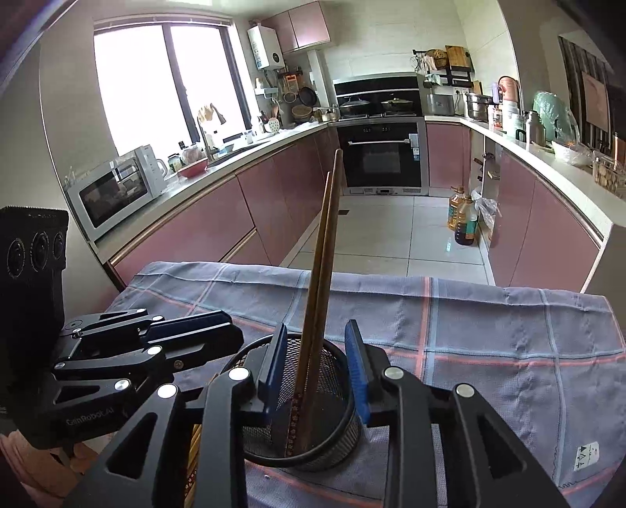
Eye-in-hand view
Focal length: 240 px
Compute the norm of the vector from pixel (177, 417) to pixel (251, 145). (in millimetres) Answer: 1942 mm
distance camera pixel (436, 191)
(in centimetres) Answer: 200.0 cm
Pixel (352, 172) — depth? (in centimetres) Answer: 222.0 cm
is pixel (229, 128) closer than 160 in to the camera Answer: Yes
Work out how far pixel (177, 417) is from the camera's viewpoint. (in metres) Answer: 0.055 m
